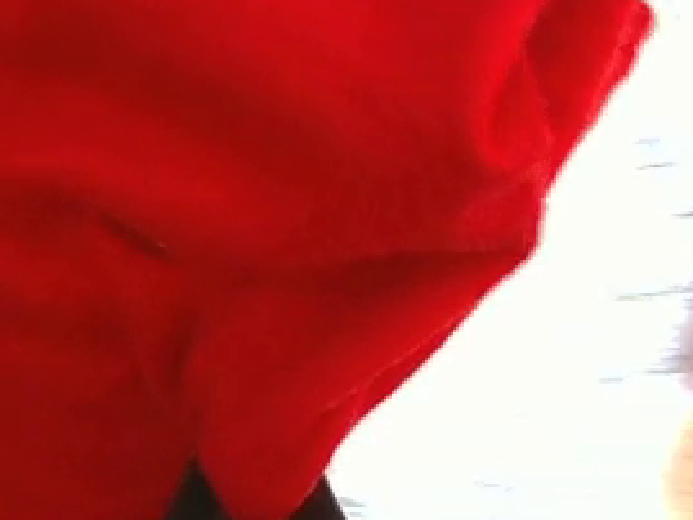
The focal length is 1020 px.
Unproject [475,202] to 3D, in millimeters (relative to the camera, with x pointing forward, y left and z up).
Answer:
(125, -15, 7)

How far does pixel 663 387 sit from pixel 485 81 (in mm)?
161

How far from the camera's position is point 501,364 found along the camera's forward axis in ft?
0.780

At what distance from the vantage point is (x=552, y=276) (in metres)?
0.243

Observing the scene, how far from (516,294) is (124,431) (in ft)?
0.406

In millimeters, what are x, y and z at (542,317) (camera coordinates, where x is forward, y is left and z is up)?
(242, -46, -14)

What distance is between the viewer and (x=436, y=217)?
0.124 metres

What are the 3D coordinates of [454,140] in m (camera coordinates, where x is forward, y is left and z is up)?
(0.123, -0.013, 0.014)

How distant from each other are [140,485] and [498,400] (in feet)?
0.392

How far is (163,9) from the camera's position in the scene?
125mm

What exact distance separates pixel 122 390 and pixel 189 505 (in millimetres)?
31

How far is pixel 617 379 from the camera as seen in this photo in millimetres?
256

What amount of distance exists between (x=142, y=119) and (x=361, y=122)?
30mm

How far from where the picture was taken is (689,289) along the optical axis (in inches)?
10.39

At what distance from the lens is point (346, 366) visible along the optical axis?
0.119 meters

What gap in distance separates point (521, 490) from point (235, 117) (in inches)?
5.88

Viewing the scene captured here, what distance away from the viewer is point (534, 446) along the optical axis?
24.5 cm

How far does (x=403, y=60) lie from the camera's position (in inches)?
4.88
